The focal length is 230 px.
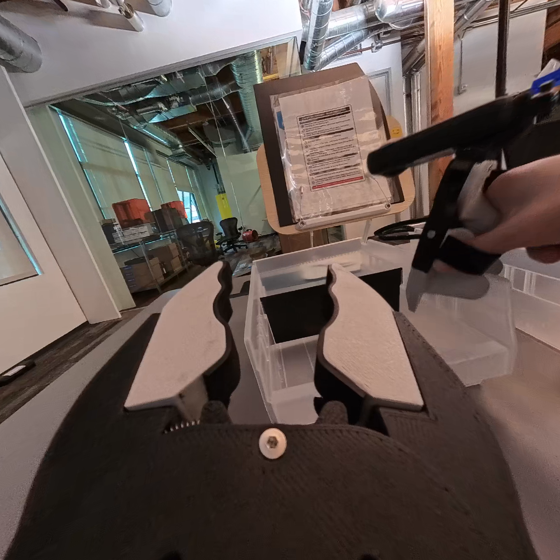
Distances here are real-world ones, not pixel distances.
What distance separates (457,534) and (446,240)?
0.712 ft

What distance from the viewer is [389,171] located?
242 mm

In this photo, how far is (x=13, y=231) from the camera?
2.44 meters

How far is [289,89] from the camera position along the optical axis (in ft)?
1.98

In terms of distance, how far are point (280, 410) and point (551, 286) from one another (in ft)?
1.01

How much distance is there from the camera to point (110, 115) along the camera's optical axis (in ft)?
13.51

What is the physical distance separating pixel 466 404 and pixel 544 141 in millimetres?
1273

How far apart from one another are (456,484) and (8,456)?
412mm

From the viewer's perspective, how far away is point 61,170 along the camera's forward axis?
2753 millimetres

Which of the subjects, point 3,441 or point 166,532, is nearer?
point 166,532

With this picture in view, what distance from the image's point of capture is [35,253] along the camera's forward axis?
2540mm

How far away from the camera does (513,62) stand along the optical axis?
12.859 ft

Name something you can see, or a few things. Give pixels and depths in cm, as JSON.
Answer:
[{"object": "black divider", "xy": [297, 315], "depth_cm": 32.4}, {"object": "grey table", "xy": [515, 394], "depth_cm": 20.2}]

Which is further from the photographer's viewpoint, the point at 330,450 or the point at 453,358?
the point at 453,358

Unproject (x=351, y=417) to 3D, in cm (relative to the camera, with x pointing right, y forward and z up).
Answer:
(2.1, 6.8, -4.0)

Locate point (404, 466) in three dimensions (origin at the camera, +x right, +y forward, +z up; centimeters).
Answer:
(2.5, 4.7, -3.7)

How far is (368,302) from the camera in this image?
0.10 meters

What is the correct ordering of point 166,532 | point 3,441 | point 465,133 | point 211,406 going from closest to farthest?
point 166,532 → point 211,406 → point 465,133 → point 3,441
